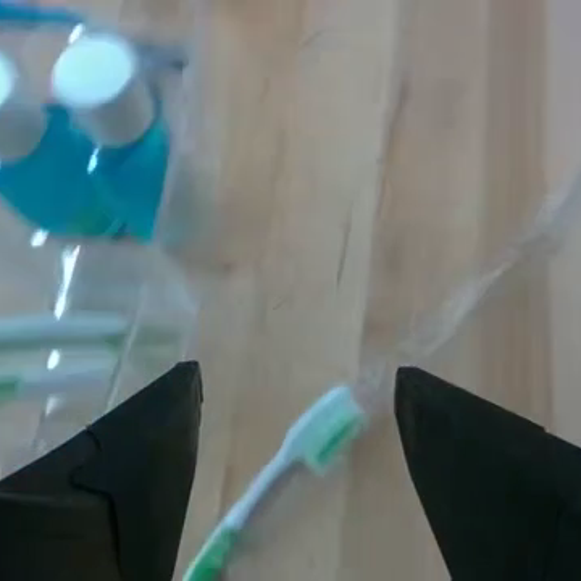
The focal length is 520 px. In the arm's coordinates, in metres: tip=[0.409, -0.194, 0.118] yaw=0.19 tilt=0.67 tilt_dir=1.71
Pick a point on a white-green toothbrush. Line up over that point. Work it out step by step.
White-green toothbrush: pixel (305, 452)
Where the gripper would land: (270, 424)
Offset right in the picture ~ 0.013 m
Offset up in the picture ~ -0.011 m
Picture right, in the arm's axes = (cos(yaw), sin(yaw)) = (cos(0.19), sin(0.19)) = (0.982, 0.189)
Picture up, in the arm's axes = (-sin(yaw), cos(yaw)) = (-0.189, 0.982)
Move = offset right * picture right + offset up * picture up = 0.013 * (0.982, 0.189) + (-0.011) * (-0.189, 0.982) = (0.015, -0.008) m
Goal = tip + move = (0.409, -0.194) + (0.015, -0.008) = (0.424, -0.202) m
Distance to move = sqrt(0.015**2 + (-0.008)**2) = 0.017 m
Already lined up (within 0.02 m)? 0.017 < 0.02, so yes
